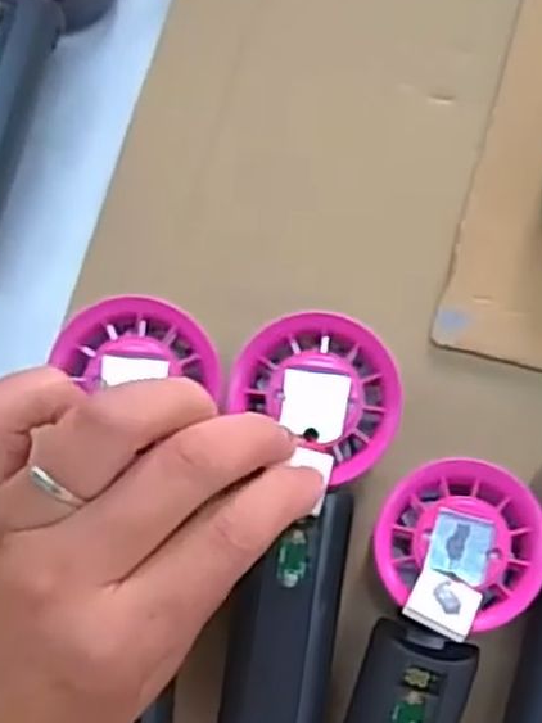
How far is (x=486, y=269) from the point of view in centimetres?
38.1

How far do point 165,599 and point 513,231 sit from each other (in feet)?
0.709

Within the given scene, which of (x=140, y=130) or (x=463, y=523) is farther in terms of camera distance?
(x=140, y=130)

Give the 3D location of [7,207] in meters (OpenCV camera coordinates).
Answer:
(-0.102, -0.058, 0.389)

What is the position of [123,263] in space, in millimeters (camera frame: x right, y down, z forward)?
(-56, -36, 378)

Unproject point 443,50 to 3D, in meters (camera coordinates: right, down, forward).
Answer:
(0.070, -0.122, 0.407)

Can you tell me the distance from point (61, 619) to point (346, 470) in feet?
0.366

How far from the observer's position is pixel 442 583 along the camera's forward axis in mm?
295

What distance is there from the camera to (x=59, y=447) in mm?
256

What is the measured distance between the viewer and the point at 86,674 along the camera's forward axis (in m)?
0.242

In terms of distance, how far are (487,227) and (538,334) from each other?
0.154 feet

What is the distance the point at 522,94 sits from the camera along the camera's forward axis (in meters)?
0.399

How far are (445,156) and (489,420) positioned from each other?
108mm

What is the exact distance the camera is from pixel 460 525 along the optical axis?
31.4 cm

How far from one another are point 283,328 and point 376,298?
70 mm

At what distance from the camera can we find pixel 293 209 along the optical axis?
0.390 m

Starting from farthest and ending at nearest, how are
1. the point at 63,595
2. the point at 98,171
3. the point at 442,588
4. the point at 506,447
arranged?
the point at 98,171 → the point at 506,447 → the point at 442,588 → the point at 63,595

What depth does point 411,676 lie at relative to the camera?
0.985 ft

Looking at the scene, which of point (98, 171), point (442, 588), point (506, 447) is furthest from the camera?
point (98, 171)

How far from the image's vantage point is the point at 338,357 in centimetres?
32.2

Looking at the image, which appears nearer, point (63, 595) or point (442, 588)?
point (63, 595)

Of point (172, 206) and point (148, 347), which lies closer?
point (148, 347)

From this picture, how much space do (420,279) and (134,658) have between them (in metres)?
0.200
